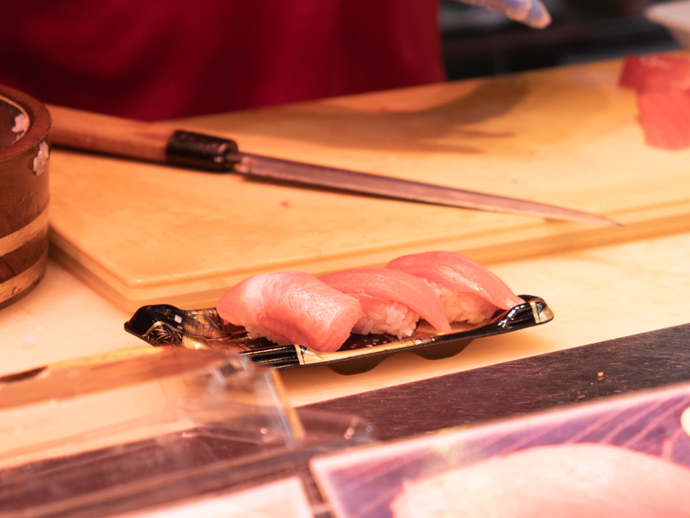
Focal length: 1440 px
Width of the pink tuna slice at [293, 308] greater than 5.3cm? no
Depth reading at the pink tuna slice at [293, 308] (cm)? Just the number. 64.4
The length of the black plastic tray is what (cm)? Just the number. 19.5
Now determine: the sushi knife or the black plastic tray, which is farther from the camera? sushi knife
